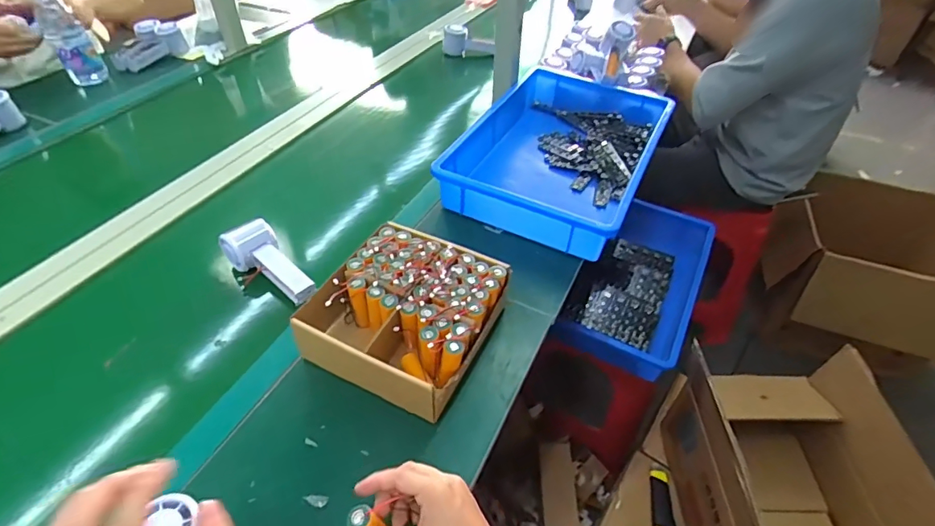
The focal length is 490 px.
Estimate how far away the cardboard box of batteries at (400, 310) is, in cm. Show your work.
Edge pixels: (323, 283), (474, 359)
Actual span ~ 20.1 cm
Apparent span = sqrt((474 - 323)**2 + (359 - 283)**2) = 169 px
Depth = focal length * actual span / apparent span = 490 * 20.1 / 169 = 58.3 cm
